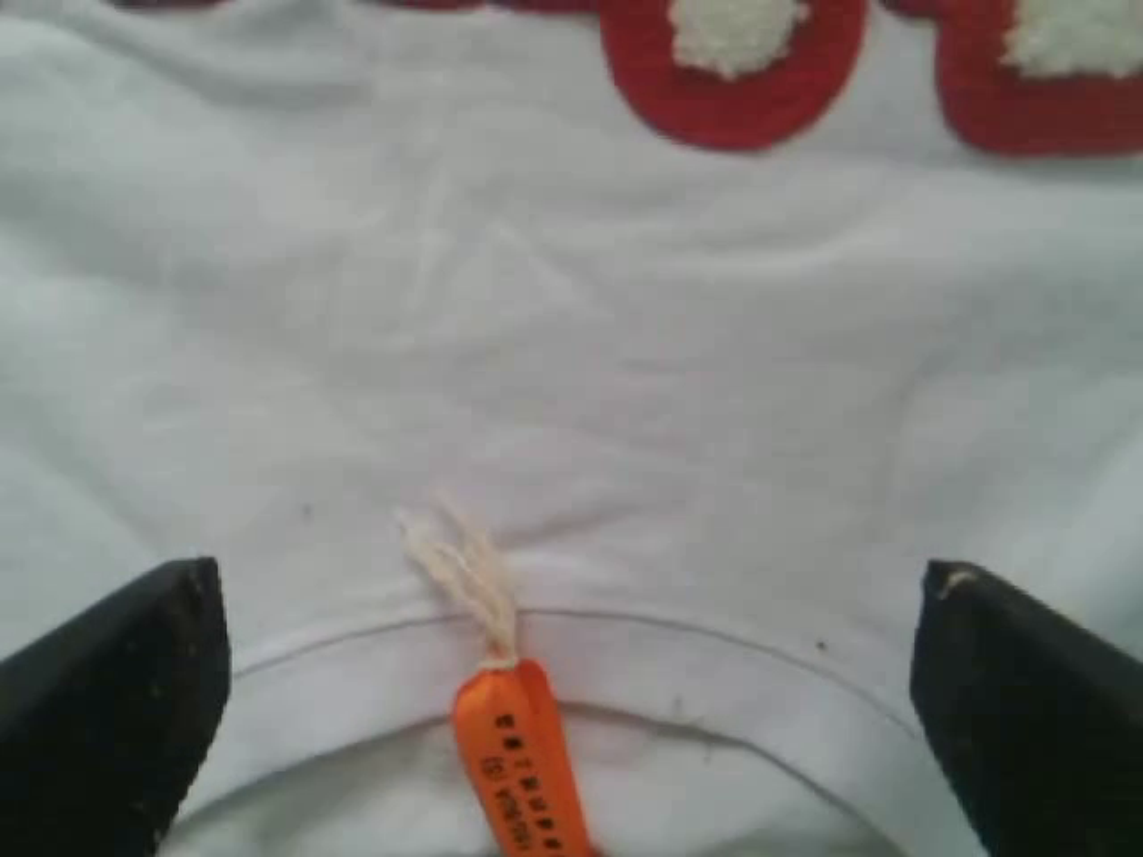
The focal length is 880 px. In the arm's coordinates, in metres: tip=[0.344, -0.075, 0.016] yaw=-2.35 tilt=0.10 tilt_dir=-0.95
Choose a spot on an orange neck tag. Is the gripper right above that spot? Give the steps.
Orange neck tag: at (506, 713)
Going straight down, the gripper lands at: (574, 524)
Gap right in the picture ≈ -0.011 m
Gap up in the picture ≈ -0.025 m
Picture right, in the arm's axes = (cos(yaw), sin(yaw)) = (cos(-2.35), sin(-2.35)) = (-0.703, -0.711)
Picture up, in the arm's axes = (-sin(yaw), cos(yaw)) = (0.711, -0.703)
Move = gap right × picture right + gap up × picture up = -0.011 × (-0.703, -0.711) + (-0.025) × (0.711, -0.703) = (-0.010, 0.025) m
Goal = tip + move = (0.344, -0.075) + (-0.010, 0.025) = (0.334, -0.050) m
Length of the move = √((-0.010)² + 0.025²) = 0.027 m
Lined up (within 0.02 m)? 0.027 ≥ 0.02, so no
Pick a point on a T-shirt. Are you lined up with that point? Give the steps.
T-shirt: at (347, 259)
Going straight down, the gripper lands at: (574, 524)
Gap right in the picture ≈ -0.036 m
Gap up in the picture ≈ 0.045 m
Picture right, in the arm's axes = (cos(yaw), sin(yaw)) = (cos(-2.35), sin(-2.35)) = (-0.703, -0.711)
Picture up, in the arm's axes = (-sin(yaw), cos(yaw)) = (0.711, -0.703)
Move = gap right × picture right + gap up × picture up = -0.036 × (-0.703, -0.711) + 0.045 × (0.711, -0.703) = (0.057, -0.006) m
Goal = tip + move = (0.344, -0.075) + (0.057, -0.006) = (0.401, -0.081) m
Length of the move = √(0.057² + (-0.006)²) = 0.057 m
Lined up (within 0.02 m)? 0.057 ≥ 0.02, so no
